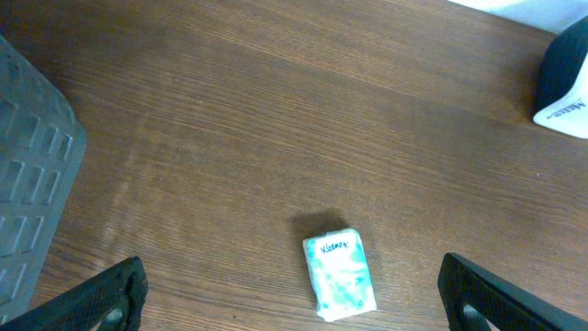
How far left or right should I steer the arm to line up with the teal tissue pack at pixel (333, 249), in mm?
right: 36 mm
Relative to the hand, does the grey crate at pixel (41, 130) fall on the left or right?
left
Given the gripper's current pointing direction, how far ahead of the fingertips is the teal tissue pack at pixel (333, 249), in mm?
146 mm
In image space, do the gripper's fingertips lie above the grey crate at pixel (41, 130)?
no
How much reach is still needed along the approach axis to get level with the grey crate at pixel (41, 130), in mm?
131 mm
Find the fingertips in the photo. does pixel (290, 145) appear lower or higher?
higher
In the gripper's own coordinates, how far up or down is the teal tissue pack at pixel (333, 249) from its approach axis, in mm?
down: 121 mm
